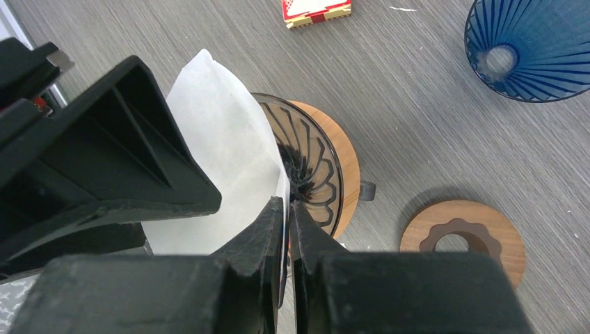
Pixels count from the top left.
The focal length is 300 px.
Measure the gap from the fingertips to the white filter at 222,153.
40 mm
